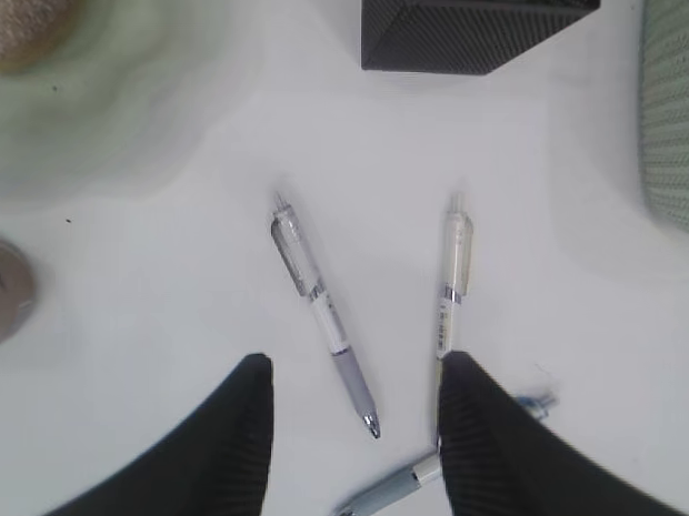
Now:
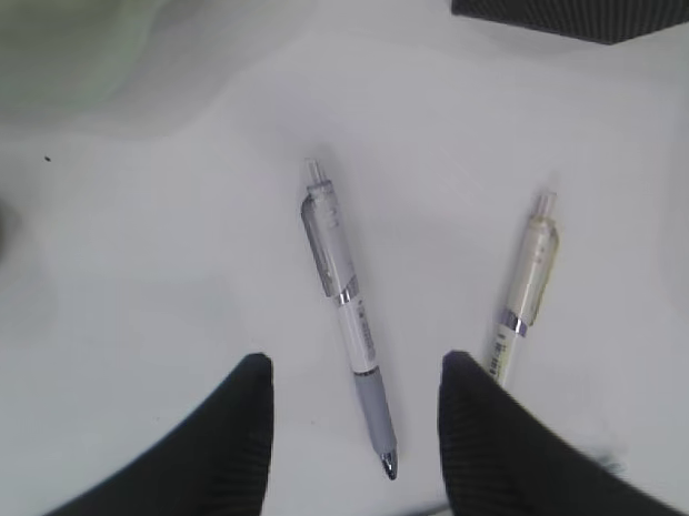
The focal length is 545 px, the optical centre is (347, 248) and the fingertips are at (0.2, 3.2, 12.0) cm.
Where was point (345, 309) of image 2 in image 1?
[316, 303]
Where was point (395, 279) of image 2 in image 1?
[353, 275]
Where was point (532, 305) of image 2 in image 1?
[462, 278]
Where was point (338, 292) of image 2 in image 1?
[309, 291]
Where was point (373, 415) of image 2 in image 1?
[353, 386]
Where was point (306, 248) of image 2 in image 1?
[279, 260]
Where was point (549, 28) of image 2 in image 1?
[437, 70]
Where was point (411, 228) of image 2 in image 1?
[359, 234]
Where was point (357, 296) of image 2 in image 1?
[324, 292]
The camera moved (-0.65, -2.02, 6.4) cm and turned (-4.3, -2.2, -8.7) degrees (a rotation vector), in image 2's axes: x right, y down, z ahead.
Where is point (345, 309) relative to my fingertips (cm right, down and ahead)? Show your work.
Same point in image 1: (316, 303)
Lens distortion: small
Without the rotation = (316, 303) rotated by (4.3, 2.2, 8.7) degrees = (332, 258)
Disparity in y = 258 − 309 = -51 px
Pixels from centre = 258 − 248 = 10 px
Depth = (focal length × move down − pixels from centre × move ahead) / disparity = (545 × (-2.02) − 10 × 6.4) / (-51) = (-1100.9 − 64) / (-51) = -1164.9 / (-51) = 22.8 cm
Right of the camera = (x − centre x) × depth / focal length = (345 − 347) × 22.8 / 545 = -0.1 cm
Down from the camera = (y − centre y) × depth / focal length = (309 − 248) × 22.8 / 545 = 2.6 cm
From the fingertips = (right, down, depth) − fingertips = (-0.1, 2.6, 22.8) − (0.2, 3.2, 12.0) = (-0.3, -0.6, 10.8) cm
Would the fingertips close on that exact spot? no
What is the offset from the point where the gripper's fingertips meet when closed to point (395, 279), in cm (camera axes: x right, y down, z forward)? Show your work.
Same point in image 1: (353, 275)
Lens distortion: small
Without the rotation = (353, 275) rotated by (4.3, 2.2, 8.7) degrees = (373, 236)
Disparity in y = 236 − 279 = -43 px
Pixels from centre = 236 − 248 = -12 px
Depth = (focal length × move down − pixels from centre × move ahead) / disparity = (545 × (-2.02) − (-12) × 6.4) / (-43) = (-1100.9 − (-76.8)) / (-43) = -1024.1 / (-43) = 23.8 cm
Right of the camera = (x − centre x) × depth / focal length = (395 − 347) × 23.8 / 545 = 2.1 cm
Down from the camera = (y − centre y) × depth / focal length = (279 − 248) × 23.8 / 545 = 1.4 cm
From the fingertips = (right, down, depth) − fingertips = (2.1, 1.4, 23.8) − (0.2, 3.2, 12.0) = (1.9, -1.8, 11.8) cm
Would the fingertips close on that exact spot? no
